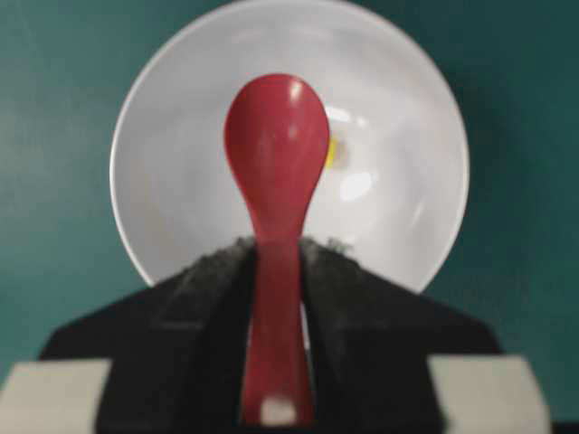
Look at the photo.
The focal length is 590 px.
From where the picture was taken, pixel (93,138) is about 321 mm away.
The distance from pixel (52,216) to pixel (419,280) is 202 mm.
Pixel (526,80) appears at a camera distance of 298 mm.
The camera is separated from pixel (97,233) by 320 mm.
In the real scene, pixel (97,233) and pixel (526,80) are separated by 239 mm, point to point.
